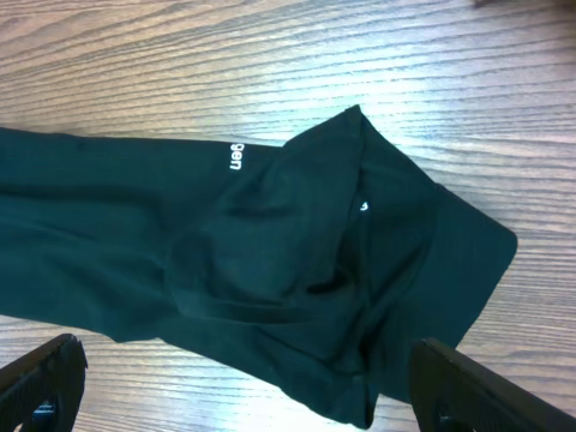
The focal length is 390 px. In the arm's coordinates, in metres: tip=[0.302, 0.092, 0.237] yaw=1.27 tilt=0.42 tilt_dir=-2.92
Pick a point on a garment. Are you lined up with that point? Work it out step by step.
Garment: at (289, 257)
Going straight down, the gripper lands at: (305, 243)
Offset right in the picture ≈ -0.012 m
Offset up in the picture ≈ -0.011 m
Picture right, in the arm's axes = (cos(yaw), sin(yaw)) = (cos(1.27), sin(1.27)) = (0.296, 0.955)
Picture up, in the arm's axes = (-sin(yaw), cos(yaw)) = (-0.955, 0.296)
Move = offset right × picture right + offset up × picture up = -0.012 × (0.296, 0.955) + (-0.011) × (-0.955, 0.296) = (0.007, -0.015) m
Goal = tip + move = (0.302, 0.092) + (0.007, -0.015) = (0.309, 0.077) m
Length of the move = √(0.007² + (-0.015)²) = 0.017 m
Lined up (within 0.02 m)? 0.017 < 0.02, so yes
